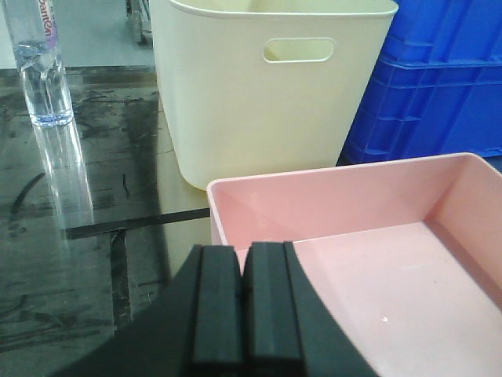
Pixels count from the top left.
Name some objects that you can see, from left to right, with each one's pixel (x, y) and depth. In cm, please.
clear plastic bottle: [31, 25], 51.8 cm
cream plastic bin: [245, 87], 41.0 cm
blue plastic crate: [404, 111], 53.2 cm
pink plastic bin: [405, 255], 45.1 cm
blue plastic crate: [428, 32], 45.8 cm

